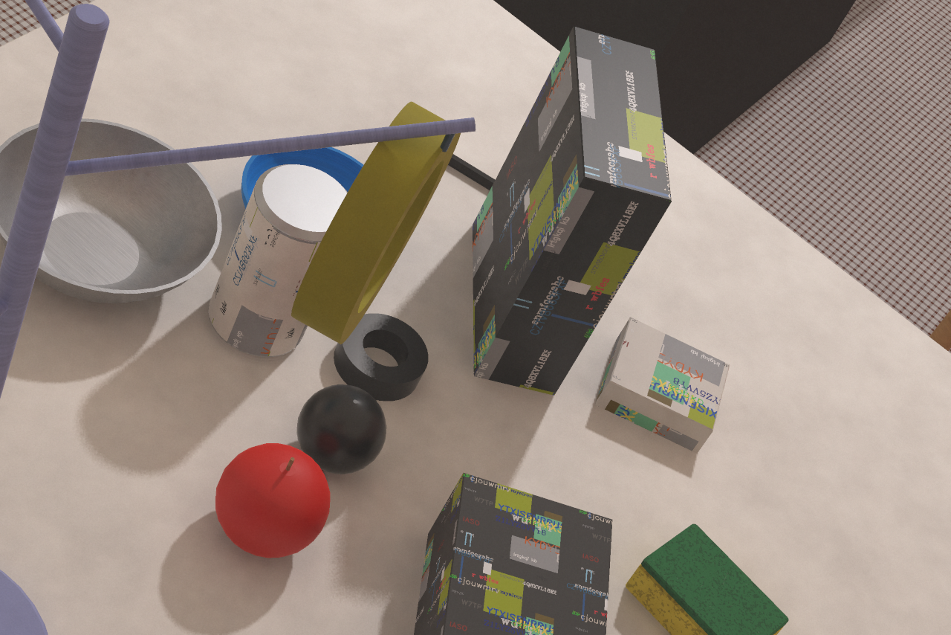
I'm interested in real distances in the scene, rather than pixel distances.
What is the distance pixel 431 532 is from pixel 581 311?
18.4 cm

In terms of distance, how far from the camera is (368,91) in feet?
4.945

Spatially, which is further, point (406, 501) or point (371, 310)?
point (371, 310)

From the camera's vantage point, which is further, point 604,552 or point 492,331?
point 492,331

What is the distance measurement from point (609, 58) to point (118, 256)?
0.353m

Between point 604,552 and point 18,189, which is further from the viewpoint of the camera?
point 18,189

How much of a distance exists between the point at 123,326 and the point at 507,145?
1.275 feet

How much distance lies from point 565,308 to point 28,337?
0.348 meters

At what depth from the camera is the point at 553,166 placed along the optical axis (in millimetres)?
1279

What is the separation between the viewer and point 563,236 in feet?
4.093

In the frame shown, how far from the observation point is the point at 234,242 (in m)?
1.249

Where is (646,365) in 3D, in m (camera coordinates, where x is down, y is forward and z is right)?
(0.034, 1.374, 0.120)

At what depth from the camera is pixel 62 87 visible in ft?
2.453

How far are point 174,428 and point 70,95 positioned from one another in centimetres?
50.0

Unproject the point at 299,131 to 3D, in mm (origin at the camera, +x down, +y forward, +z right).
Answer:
(-138, 1448, -131)

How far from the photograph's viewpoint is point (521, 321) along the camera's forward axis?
130.5 cm

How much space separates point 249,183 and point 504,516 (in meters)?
0.332

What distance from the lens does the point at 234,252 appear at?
124.6 cm

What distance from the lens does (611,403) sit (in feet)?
4.473

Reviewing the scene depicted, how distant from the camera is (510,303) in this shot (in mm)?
1301

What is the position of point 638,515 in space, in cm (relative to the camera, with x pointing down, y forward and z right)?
(13.3, 131.5, 11.0)
